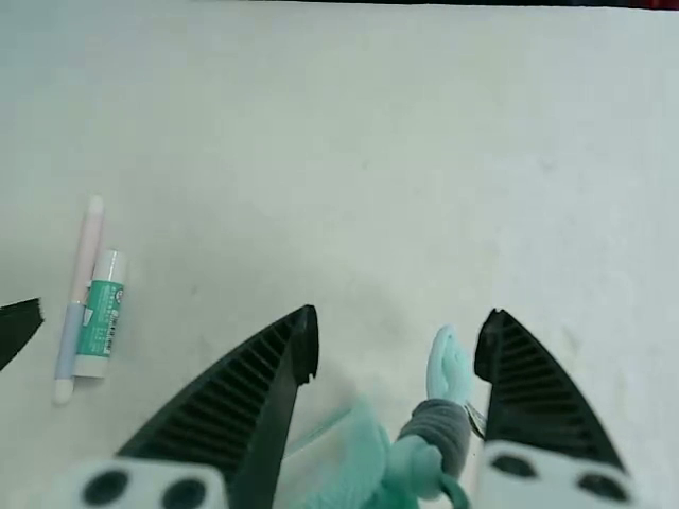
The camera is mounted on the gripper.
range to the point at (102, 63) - 0.349 m
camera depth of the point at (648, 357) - 0.279 m
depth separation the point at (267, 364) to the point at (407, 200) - 0.203 m
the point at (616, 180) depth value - 0.301 m
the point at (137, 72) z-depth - 0.345 m
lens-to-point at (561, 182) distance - 0.303 m
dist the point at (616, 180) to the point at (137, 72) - 0.334 m
